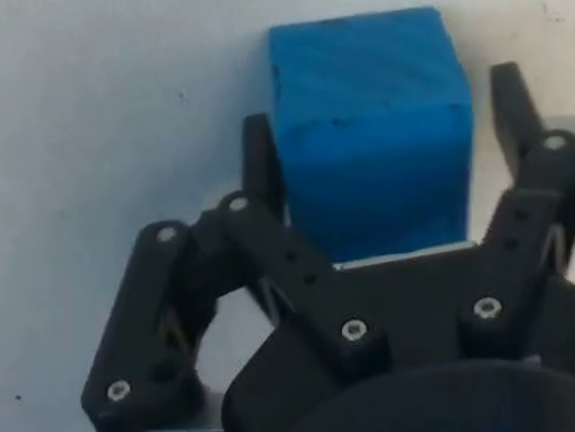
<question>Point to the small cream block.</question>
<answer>I don't see any small cream block in this image.</answer>
